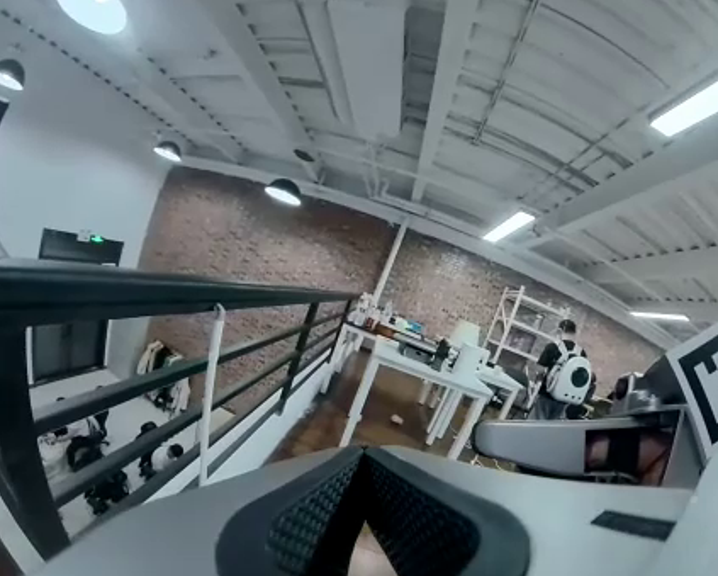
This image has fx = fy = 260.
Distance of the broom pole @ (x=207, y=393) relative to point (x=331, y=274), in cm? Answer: about 427.5 cm
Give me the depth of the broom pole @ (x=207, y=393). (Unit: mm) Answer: about 580 mm
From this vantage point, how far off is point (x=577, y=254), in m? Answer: about 3.802 m
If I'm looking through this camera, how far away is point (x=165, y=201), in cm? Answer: about 524.2 cm
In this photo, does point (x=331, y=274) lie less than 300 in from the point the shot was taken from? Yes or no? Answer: yes
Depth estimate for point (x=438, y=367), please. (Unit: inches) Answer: about 60.5 in
